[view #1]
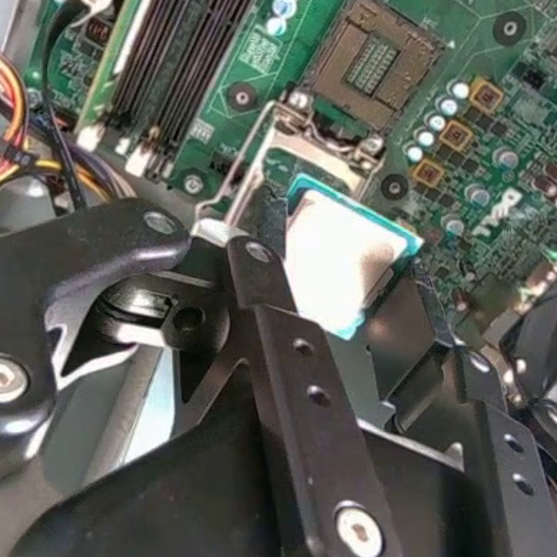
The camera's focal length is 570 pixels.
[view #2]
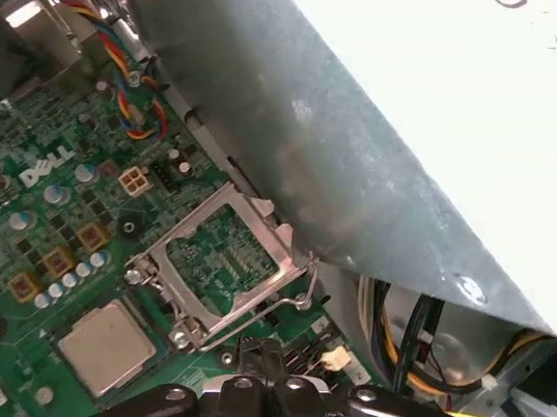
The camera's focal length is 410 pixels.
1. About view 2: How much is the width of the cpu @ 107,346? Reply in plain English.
In reality, the cpu @ 107,346 is 3.4 cm wide.
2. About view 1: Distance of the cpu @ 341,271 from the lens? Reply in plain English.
The camera sees the cpu @ 341,271 at a depth of 15.1 cm.
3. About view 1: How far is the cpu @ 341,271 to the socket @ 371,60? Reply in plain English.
The cpu @ 341,271 and the socket @ 371,60 are 11.0 cm apart.
